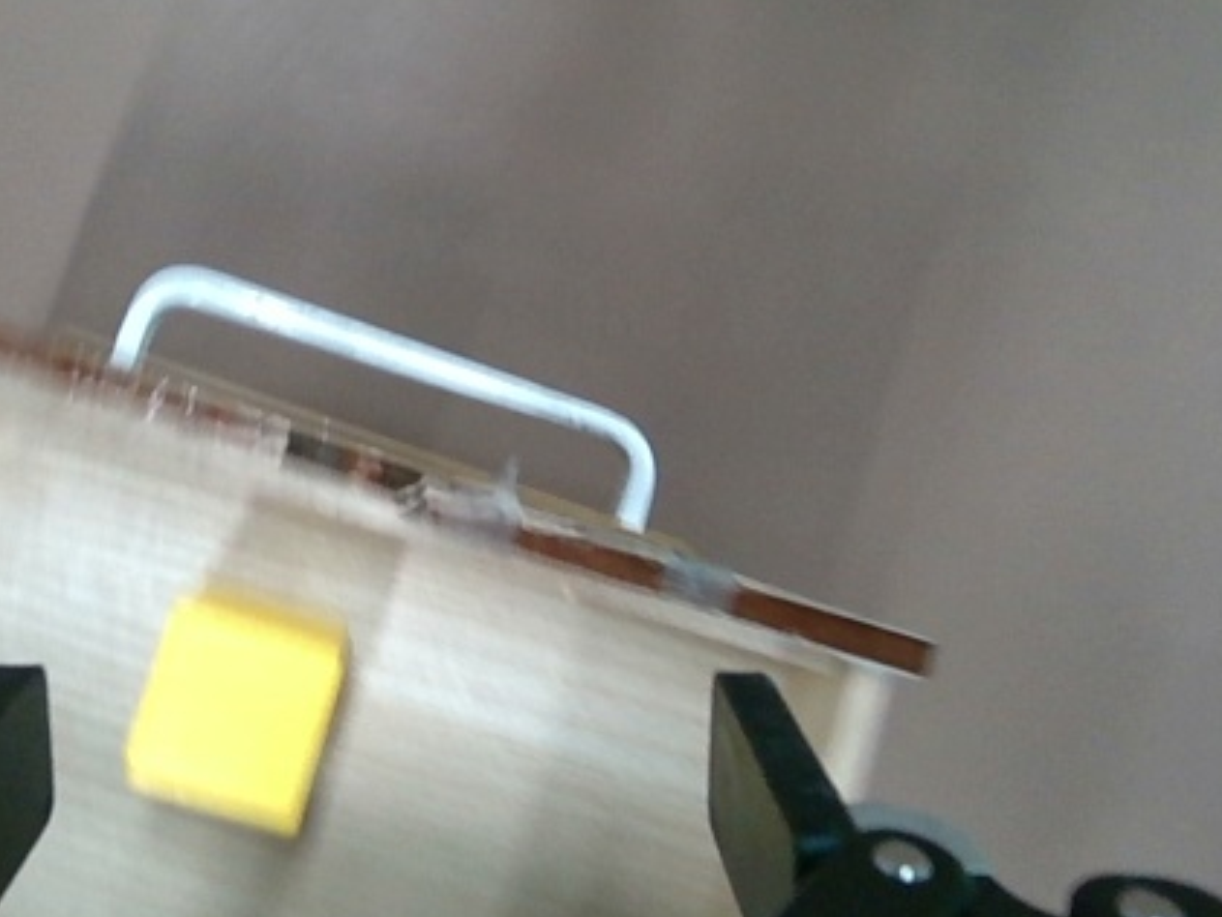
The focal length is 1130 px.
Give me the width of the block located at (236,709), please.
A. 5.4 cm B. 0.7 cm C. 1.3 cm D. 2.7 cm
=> A
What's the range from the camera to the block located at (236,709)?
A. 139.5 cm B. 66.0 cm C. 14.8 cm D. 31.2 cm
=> D
